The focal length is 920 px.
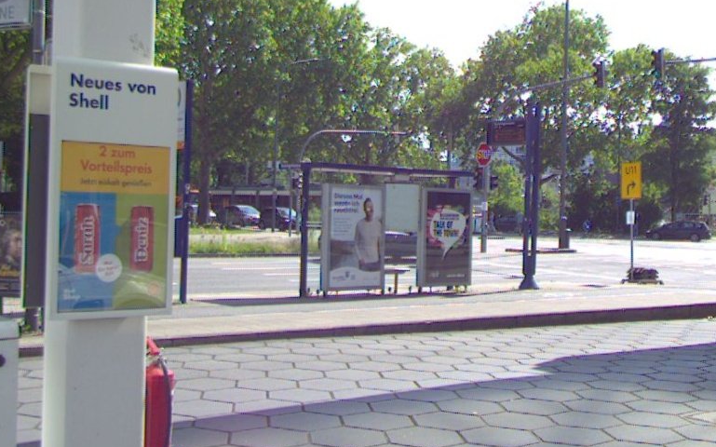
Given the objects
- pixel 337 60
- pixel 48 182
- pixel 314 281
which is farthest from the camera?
pixel 337 60

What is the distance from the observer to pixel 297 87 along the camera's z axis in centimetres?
5969

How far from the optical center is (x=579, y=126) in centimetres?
7183

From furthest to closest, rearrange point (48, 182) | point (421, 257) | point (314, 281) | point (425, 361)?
point (421, 257), point (314, 281), point (425, 361), point (48, 182)

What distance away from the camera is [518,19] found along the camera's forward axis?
7911cm

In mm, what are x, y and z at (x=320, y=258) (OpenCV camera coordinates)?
(-647, 599, 16296)

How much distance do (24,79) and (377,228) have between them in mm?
13774

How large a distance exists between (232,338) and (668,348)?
465 centimetres

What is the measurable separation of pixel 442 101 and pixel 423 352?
6849cm

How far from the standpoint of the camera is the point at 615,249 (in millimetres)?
35364

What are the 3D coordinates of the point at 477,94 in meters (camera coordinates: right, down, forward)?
(10.03, -10.37, 76.10)

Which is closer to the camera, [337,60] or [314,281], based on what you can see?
[314,281]

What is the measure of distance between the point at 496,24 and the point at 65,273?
7670 centimetres

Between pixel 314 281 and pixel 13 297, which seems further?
pixel 314 281

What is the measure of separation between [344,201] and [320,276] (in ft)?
4.57

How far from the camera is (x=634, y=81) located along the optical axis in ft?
243

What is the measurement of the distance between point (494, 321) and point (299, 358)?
4.33 meters

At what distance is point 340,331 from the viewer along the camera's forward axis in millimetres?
10575

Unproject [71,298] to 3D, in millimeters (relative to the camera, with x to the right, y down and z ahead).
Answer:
(-989, 249, 3209)

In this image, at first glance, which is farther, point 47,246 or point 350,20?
point 350,20

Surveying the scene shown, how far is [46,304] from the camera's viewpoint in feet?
10.4

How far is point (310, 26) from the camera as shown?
203 feet

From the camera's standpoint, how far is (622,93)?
75.5 meters
